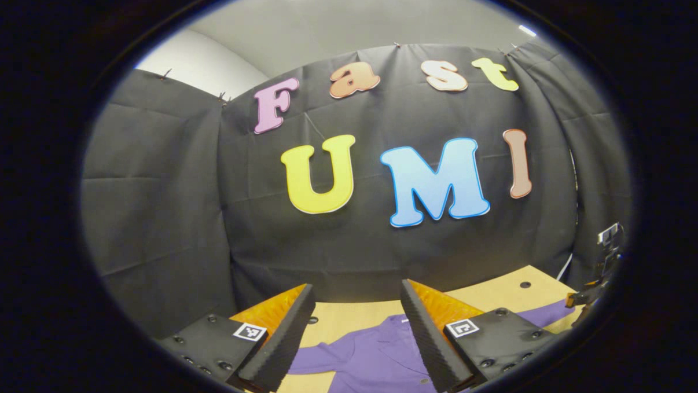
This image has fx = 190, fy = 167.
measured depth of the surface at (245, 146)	0.92 m
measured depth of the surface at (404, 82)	0.68 m
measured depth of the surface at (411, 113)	0.68 m
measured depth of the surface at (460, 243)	0.61 m
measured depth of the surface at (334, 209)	0.76 m
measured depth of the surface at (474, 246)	0.59 m
